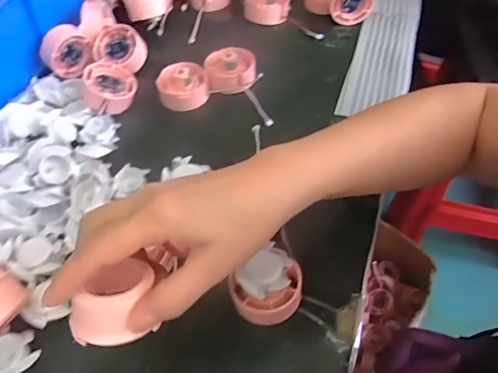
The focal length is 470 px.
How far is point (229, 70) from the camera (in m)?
0.509
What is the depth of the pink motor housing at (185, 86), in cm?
50.6
